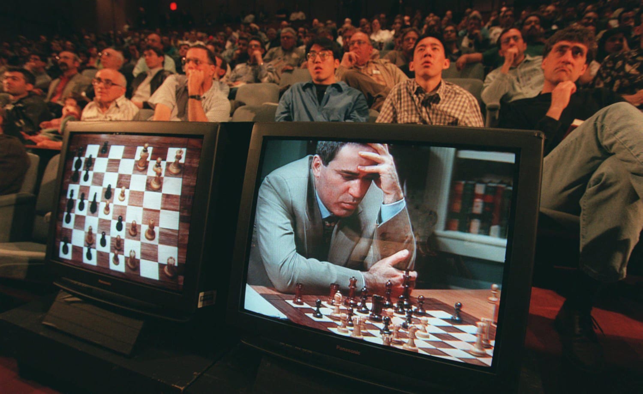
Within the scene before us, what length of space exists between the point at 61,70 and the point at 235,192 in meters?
5.80

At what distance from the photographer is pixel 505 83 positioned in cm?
247

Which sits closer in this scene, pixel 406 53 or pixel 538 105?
pixel 538 105

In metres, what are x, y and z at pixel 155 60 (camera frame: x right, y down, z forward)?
(-2.00, -1.64, 4.00)

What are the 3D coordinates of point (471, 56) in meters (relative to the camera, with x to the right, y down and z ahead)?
(1.45, -1.36, 3.20)

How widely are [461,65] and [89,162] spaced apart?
3.28m

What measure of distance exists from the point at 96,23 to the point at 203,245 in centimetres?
1161

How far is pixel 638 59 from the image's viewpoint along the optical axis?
6.15 feet

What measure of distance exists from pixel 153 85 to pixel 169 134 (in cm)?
341

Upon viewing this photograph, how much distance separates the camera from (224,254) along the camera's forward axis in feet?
2.88

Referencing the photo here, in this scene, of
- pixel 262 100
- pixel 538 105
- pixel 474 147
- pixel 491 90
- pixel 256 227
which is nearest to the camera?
pixel 474 147

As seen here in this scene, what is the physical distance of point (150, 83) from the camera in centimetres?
376

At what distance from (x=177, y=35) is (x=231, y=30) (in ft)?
6.46

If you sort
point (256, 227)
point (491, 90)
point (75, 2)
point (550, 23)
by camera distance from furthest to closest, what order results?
point (75, 2) → point (550, 23) → point (491, 90) → point (256, 227)

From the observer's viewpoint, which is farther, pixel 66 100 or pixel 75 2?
pixel 75 2

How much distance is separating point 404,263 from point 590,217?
78 cm

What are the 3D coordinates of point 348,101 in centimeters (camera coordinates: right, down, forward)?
(17, -59, 205)

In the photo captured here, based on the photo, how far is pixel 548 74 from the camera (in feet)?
6.37

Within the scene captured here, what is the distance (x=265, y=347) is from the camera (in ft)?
2.51

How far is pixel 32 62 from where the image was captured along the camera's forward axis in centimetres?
560

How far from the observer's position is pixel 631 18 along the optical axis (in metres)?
3.11

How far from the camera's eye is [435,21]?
15.0ft

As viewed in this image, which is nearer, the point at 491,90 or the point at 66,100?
the point at 491,90
